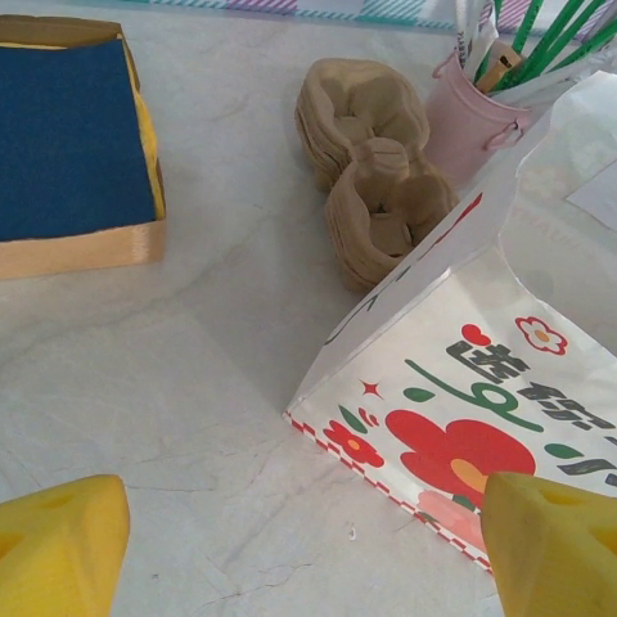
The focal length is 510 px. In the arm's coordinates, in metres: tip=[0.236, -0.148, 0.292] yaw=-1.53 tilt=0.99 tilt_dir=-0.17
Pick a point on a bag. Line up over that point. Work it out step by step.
Bag: at (454, 379)
Spot straight below the gripper: (173, 561)
Offset right in the image ~ 0.094 m
Offset up in the image ~ 0.062 m
Image right, in the arm's axes = (cos(yaw), sin(yaw)) = (cos(-1.53), sin(-1.53)) = (0.041, -0.999)
Image up, in the arm's axes = (-sin(yaw), cos(yaw)) = (0.999, 0.041)
Move = offset right * image right + offset up * image up = 0.094 * (0.041, -0.999) + 0.062 * (0.999, 0.041) = (0.066, -0.091) m
New position = tip + move = (0.236, -0.148) + (0.066, -0.091) = (0.302, -0.239) m
Distance to move = sqrt(0.066**2 + (-0.091)**2) = 0.112 m
Lined up before the move (within 0.02 m)? 0.112 >= 0.02, so no
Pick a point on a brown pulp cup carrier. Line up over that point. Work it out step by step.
Brown pulp cup carrier: at (363, 129)
Spot straight below the gripper: (173, 561)
Offset right in the image ~ 0.131 m
Offset up in the image ~ 0.364 m
Image right, in the arm's axes = (cos(yaw), sin(yaw)) = (cos(-1.53), sin(-1.53)) = (0.041, -0.999)
Image up, in the arm's axes = (-sin(yaw), cos(yaw)) = (0.999, 0.041)
Move = offset right * image right + offset up * image up = 0.131 * (0.041, -0.999) + 0.364 * (0.999, 0.041) = (0.369, -0.116) m
New position = tip + move = (0.236, -0.148) + (0.369, -0.116) = (0.605, -0.264) m
Distance to move = sqrt(0.369**2 + (-0.116)**2) = 0.387 m
Lined up before the move (within 0.02 m)? 0.387 >= 0.02, so no
